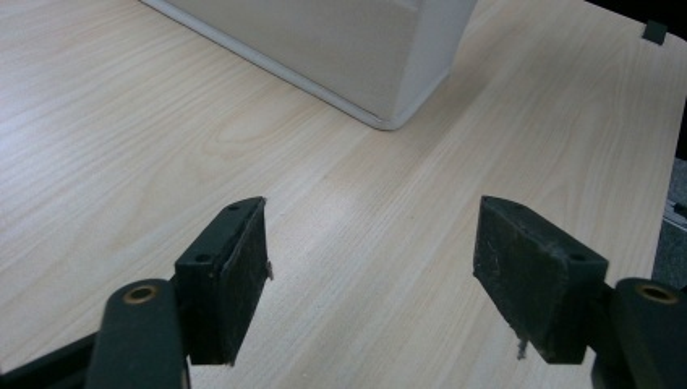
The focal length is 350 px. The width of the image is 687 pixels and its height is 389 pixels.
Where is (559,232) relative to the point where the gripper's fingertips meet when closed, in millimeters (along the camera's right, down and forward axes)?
(39, 1, -35)

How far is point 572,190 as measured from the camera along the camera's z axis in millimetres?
236

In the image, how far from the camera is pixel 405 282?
0.19 meters

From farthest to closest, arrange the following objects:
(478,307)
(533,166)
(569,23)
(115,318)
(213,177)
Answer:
(569,23), (533,166), (213,177), (478,307), (115,318)

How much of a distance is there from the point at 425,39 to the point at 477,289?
0.469 feet

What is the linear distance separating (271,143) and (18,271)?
145 millimetres

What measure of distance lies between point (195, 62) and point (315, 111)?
0.341ft

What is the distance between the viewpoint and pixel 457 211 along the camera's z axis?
217 millimetres

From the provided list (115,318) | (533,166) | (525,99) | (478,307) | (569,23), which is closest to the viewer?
(115,318)

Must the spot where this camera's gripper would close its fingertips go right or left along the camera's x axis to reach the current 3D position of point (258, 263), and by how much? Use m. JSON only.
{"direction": "left", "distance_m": 0.032}

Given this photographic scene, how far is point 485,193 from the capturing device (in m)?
0.23

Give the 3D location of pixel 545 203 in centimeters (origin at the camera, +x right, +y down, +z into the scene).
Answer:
(13.1, 0.6, 22.7)

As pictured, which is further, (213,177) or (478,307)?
(213,177)

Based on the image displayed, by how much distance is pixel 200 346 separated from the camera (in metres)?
0.07

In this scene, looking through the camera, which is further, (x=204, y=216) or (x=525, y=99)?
(x=525, y=99)

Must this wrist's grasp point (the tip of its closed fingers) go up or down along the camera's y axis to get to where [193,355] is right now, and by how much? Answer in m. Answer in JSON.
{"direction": "down", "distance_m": 0.025}

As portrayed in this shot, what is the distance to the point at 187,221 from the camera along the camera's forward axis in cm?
19.3

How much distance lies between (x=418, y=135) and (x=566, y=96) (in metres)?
0.15

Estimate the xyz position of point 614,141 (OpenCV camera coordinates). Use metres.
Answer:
(0.209, -0.041, 0.268)

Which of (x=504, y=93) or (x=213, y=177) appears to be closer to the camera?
(x=213, y=177)

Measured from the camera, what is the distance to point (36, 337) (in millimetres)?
153

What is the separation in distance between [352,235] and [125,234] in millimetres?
121

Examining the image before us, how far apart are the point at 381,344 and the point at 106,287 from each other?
0.444ft

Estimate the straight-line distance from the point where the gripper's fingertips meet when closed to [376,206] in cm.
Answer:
10.0

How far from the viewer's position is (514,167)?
0.795 ft

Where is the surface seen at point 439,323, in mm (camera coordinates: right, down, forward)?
(49, 65, 177)

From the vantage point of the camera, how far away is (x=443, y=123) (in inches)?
10.22
